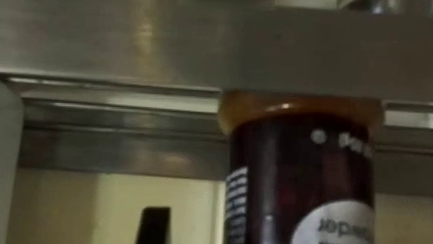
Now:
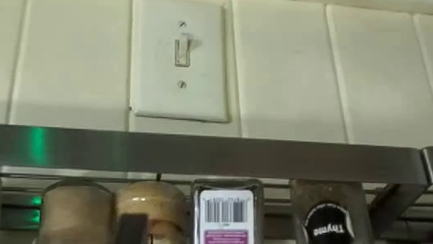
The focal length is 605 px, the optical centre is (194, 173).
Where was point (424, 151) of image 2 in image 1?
out of view
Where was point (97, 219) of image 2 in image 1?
out of view
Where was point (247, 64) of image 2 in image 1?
out of view
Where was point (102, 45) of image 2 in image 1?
out of view
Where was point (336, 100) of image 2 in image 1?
out of view
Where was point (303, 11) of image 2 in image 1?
out of view
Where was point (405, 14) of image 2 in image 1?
out of view
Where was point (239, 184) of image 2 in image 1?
out of view
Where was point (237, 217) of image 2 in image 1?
out of view
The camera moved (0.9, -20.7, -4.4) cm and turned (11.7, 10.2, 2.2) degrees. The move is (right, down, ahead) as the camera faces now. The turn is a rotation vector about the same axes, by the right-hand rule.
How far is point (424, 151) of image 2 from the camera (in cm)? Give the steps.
In image 1: out of view, so can't triangulate
Estimated depth ≈ 36.5 cm
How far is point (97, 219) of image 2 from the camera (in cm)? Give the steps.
In image 1: out of view, so can't triangulate
Estimated depth ≈ 35.4 cm
